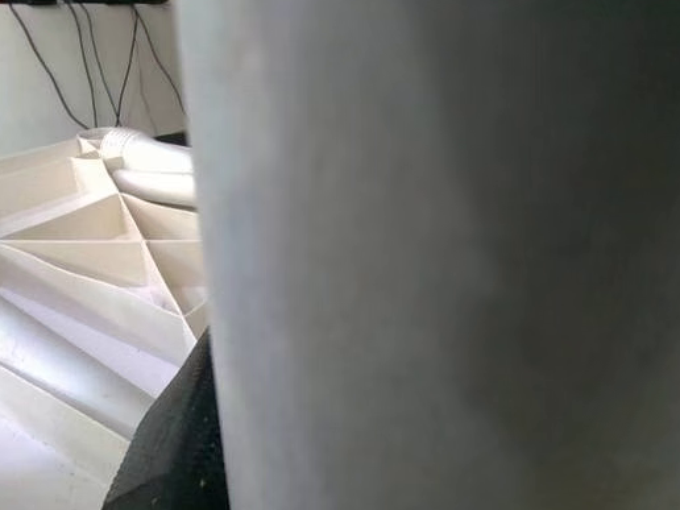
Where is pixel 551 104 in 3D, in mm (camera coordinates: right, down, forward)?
(19, -14, 48)

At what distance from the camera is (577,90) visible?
1.89 inches

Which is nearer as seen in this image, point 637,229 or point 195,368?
point 637,229

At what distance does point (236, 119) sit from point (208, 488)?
0.042m

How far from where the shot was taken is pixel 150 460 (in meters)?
0.063

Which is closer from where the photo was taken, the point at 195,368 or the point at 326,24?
the point at 326,24

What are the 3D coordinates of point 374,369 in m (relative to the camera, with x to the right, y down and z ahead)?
(0.004, 0.012, 0.055)

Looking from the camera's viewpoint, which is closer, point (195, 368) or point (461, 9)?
point (461, 9)

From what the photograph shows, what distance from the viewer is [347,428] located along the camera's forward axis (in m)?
0.057

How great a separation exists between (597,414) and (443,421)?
0.016 m

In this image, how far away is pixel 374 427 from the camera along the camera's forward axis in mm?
56

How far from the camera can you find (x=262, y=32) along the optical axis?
51 mm

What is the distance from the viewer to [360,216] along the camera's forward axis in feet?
0.174

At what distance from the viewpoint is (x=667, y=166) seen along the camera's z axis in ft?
0.163

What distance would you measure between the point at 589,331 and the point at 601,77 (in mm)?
24

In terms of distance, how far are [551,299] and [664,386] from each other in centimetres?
1.6

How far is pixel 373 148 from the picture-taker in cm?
5.2

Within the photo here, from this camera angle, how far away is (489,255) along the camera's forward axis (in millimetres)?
51

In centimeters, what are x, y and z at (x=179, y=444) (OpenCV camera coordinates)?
(-1.9, 2.3, 6.4)

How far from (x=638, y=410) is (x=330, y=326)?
33 millimetres
